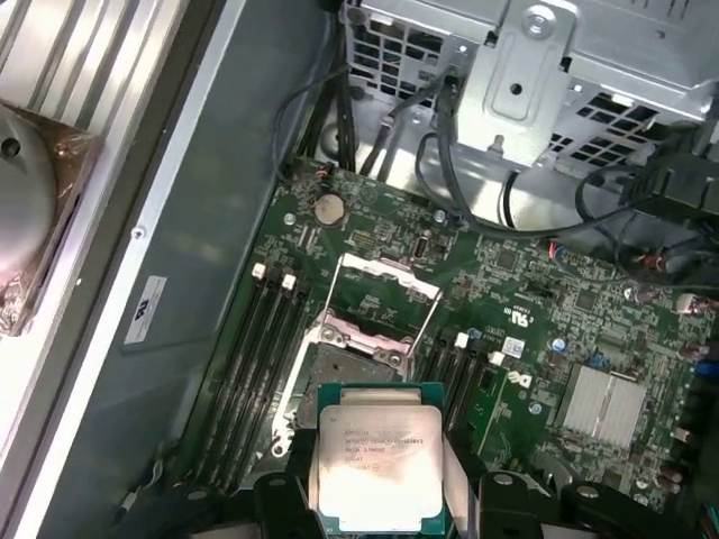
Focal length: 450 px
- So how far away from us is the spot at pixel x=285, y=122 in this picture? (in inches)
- 11.1 inches
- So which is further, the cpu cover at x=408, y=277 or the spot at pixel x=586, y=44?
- The cpu cover at x=408, y=277
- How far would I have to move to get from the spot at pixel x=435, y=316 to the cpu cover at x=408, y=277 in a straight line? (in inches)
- 1.2 inches
